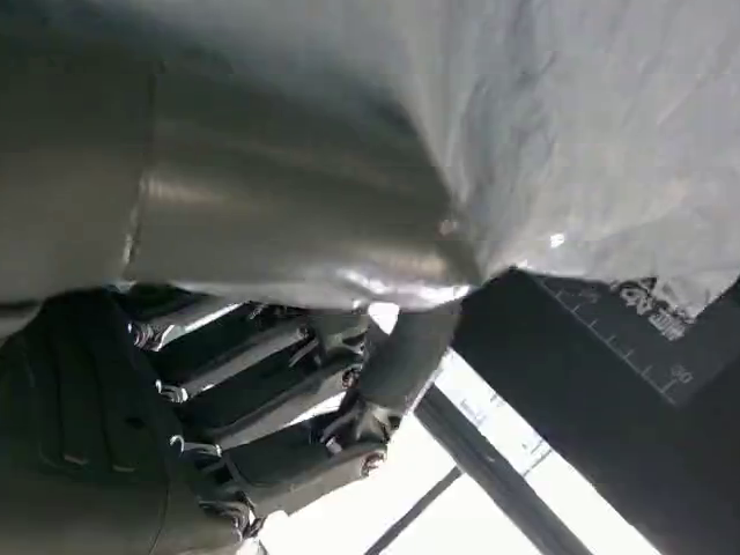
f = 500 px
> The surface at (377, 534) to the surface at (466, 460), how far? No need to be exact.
0.6 metres.
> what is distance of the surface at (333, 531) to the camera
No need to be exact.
2.7 metres.
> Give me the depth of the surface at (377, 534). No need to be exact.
2.6 metres.
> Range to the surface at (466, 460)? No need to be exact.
2.6 metres.
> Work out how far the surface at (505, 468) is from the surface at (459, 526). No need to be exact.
0.4 metres.
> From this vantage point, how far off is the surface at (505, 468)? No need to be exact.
2.5 metres.
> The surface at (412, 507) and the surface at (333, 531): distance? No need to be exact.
0.5 metres.
